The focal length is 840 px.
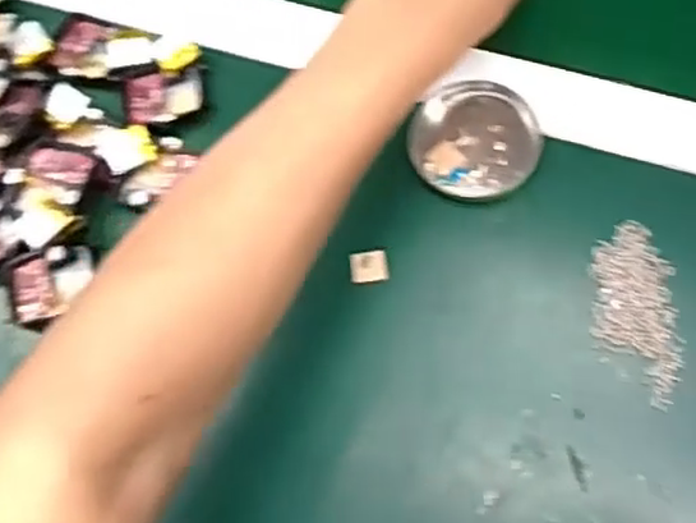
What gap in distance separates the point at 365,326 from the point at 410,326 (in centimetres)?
2.4

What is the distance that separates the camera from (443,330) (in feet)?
1.43

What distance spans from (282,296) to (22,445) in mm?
101

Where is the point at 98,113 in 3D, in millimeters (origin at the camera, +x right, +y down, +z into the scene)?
(-125, -79, 471)

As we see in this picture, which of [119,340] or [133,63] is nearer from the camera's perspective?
[119,340]

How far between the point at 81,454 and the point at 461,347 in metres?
0.20

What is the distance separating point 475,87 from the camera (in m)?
0.44

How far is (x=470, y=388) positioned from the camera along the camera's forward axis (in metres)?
0.43

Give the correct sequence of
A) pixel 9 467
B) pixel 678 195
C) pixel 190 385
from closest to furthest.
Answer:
pixel 9 467, pixel 190 385, pixel 678 195

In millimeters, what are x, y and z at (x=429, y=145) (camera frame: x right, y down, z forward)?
(45, -61, 435)

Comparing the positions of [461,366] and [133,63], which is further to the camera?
[133,63]

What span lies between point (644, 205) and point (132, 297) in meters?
0.25

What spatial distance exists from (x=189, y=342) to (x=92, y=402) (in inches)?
1.42

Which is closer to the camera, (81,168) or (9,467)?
(9,467)

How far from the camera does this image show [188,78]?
18.68 inches

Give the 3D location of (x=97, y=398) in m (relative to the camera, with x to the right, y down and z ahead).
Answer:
(-0.075, 0.042, 0.290)

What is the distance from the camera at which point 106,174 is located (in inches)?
17.89

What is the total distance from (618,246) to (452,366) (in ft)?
0.35

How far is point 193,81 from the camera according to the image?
474 mm

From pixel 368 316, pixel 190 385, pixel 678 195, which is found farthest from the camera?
pixel 368 316

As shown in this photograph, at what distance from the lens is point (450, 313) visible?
0.44 meters

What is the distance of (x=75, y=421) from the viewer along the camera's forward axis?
0.29 m

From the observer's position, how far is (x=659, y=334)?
1.249 ft
